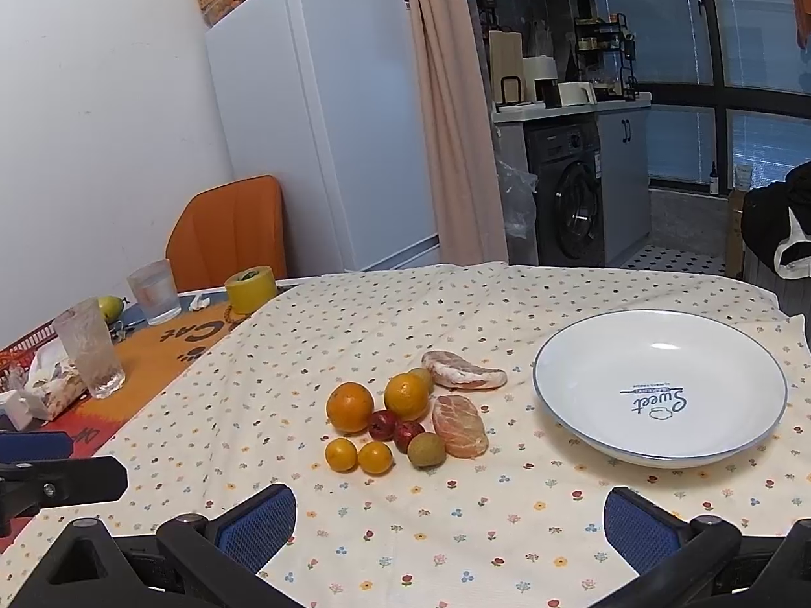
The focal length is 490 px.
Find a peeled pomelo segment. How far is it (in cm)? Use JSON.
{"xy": [449, 368], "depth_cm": 43.2}
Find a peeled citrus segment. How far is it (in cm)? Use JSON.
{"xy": [456, 417], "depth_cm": 37.3}
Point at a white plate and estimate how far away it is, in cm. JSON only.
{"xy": [658, 388], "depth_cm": 38.2}
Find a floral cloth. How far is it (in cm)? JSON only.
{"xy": [499, 535], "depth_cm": 29.3}
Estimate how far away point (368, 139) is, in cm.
113.2
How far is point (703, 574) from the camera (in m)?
0.068
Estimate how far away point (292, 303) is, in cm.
67.8
